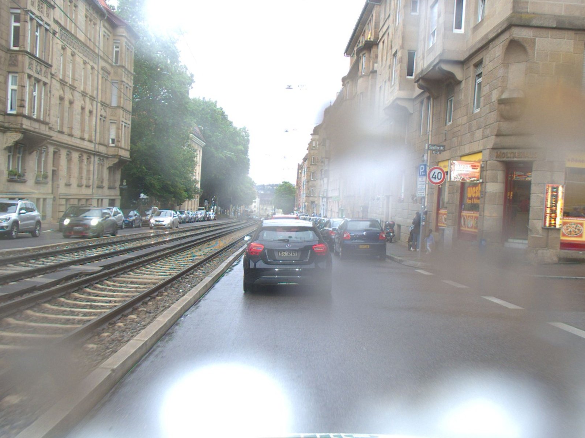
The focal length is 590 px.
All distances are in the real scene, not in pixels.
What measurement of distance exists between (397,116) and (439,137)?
29.8 feet

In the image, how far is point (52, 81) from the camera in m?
40.6

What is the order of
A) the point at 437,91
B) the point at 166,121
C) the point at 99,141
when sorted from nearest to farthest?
the point at 437,91 < the point at 99,141 < the point at 166,121

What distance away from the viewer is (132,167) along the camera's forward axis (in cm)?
5980

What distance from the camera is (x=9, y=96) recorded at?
34.4 metres

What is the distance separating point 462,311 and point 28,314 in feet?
22.0

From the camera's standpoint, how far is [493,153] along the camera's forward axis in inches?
765

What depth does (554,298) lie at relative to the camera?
37.2 ft

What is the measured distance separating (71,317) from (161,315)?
131 centimetres

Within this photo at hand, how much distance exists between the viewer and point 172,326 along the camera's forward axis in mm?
7863

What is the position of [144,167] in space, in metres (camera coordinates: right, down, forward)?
(-14.78, -4.89, 59.24)

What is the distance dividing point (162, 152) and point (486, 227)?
4782 centimetres

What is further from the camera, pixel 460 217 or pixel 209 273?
pixel 460 217

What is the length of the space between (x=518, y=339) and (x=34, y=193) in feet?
121

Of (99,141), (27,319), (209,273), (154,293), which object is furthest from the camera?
(99,141)

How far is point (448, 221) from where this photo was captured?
2403cm

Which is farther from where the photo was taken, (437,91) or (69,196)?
(69,196)

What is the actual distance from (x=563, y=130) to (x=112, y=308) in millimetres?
14847

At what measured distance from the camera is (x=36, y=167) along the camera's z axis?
129 feet

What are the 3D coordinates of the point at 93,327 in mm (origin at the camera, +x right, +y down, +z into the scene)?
(-2481, 1296, 7391)

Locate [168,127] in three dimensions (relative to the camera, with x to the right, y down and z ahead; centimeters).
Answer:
(-1369, -965, 6552)

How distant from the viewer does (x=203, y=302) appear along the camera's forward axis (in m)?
10.4

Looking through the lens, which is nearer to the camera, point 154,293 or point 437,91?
point 154,293
